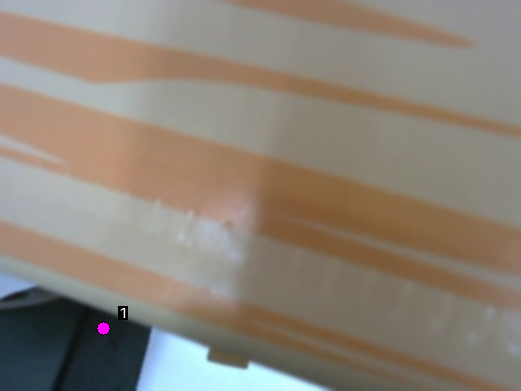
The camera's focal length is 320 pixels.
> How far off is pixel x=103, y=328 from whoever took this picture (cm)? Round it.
about 9 centimetres
